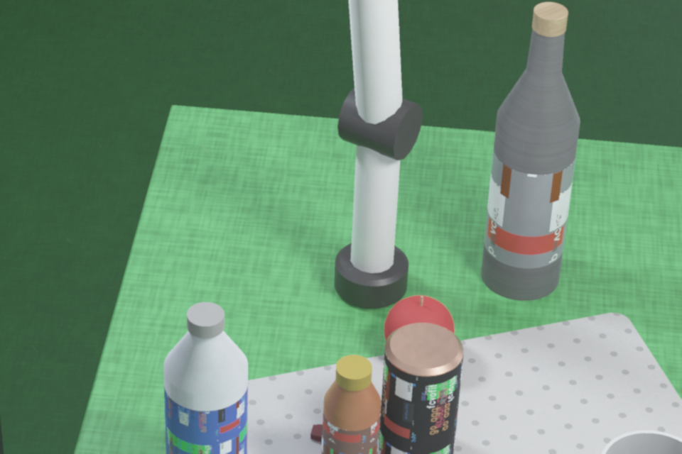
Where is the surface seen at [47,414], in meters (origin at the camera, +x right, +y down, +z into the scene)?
(-0.426, 0.273, 2.969)

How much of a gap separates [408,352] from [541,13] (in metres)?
0.328

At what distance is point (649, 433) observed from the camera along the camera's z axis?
1691 mm

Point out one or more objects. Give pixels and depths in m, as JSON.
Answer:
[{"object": "bottle", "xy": [352, 409], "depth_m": 1.683}]

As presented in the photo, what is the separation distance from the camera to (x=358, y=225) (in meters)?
1.892

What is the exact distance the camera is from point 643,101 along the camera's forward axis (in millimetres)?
3662

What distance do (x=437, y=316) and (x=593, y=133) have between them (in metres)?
1.792

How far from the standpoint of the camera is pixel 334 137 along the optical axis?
7.043 feet

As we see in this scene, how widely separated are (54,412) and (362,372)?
1376mm

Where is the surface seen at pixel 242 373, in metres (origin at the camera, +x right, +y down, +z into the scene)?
(-0.080, 0.119, 1.658)

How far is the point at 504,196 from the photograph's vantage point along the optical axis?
188.5 cm

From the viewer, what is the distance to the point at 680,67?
12.309 ft

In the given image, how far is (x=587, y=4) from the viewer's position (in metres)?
3.913

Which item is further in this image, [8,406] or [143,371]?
[8,406]

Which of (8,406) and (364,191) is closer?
(364,191)

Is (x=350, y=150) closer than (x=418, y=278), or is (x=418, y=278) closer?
(x=418, y=278)

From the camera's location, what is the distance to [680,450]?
168.9cm

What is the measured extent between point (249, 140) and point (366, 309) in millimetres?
293
